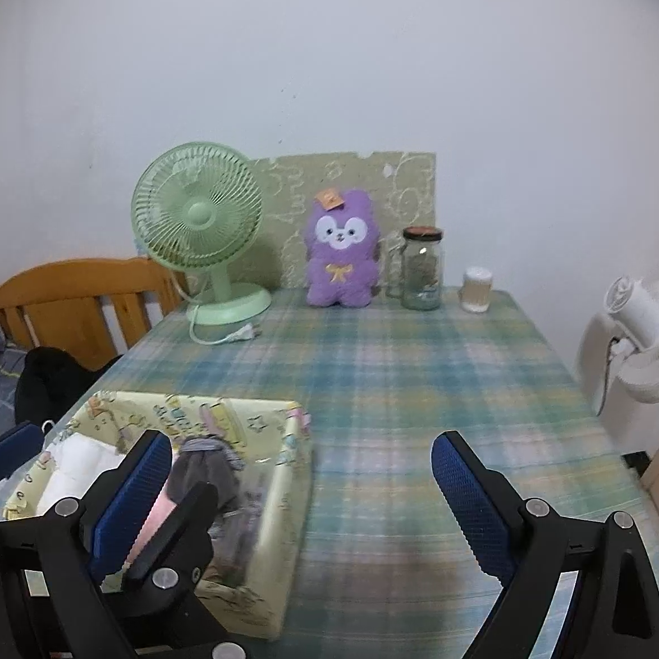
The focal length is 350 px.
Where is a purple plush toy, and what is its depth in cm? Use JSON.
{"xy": [342, 237], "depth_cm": 59.5}
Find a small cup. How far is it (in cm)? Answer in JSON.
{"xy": [476, 278], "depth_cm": 54.7}
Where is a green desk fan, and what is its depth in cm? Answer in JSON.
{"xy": [196, 200], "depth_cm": 47.8}
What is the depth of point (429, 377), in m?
0.42
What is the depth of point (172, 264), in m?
0.54
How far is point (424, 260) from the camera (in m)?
0.56
